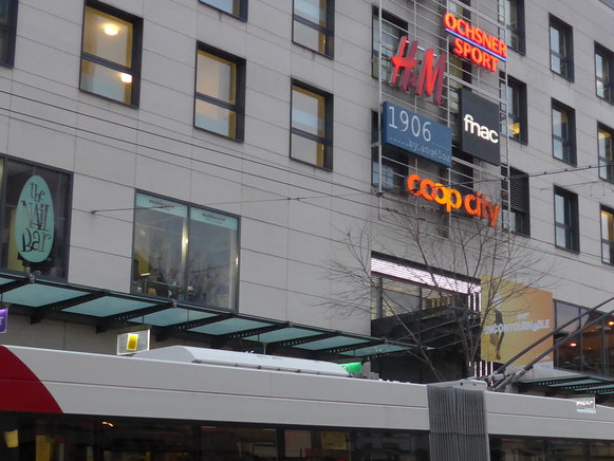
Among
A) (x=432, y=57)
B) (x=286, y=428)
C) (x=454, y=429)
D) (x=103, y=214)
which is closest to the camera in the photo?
(x=286, y=428)

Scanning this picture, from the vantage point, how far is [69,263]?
2095 cm

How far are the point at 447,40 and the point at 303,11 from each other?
5789 mm

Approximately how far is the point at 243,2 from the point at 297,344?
28.0 feet

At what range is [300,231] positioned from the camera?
25.7m

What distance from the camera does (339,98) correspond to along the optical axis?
27725 millimetres

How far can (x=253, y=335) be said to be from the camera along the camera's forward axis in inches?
926

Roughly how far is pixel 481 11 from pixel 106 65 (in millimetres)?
14896

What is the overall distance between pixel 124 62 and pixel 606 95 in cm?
2237

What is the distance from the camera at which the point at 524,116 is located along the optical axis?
1354 inches

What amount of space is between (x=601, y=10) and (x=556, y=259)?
11.1 metres

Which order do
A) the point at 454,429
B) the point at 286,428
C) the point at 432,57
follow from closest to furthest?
1. the point at 286,428
2. the point at 454,429
3. the point at 432,57

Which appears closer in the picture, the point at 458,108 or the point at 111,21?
the point at 111,21

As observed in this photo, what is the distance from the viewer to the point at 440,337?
26.4 meters

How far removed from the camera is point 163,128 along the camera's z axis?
23.3 meters

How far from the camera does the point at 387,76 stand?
95.7 ft

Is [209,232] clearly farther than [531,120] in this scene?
No

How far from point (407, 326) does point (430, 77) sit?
7.93m

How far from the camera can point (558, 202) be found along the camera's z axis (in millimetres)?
35665

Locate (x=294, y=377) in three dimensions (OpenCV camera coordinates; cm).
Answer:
(-18, 209, 1458)

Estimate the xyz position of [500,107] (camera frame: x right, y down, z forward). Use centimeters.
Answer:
(602, -381, 3260)

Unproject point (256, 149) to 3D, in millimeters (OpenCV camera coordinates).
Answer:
(-1227, -1939, 25195)

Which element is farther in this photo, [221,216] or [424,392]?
[221,216]
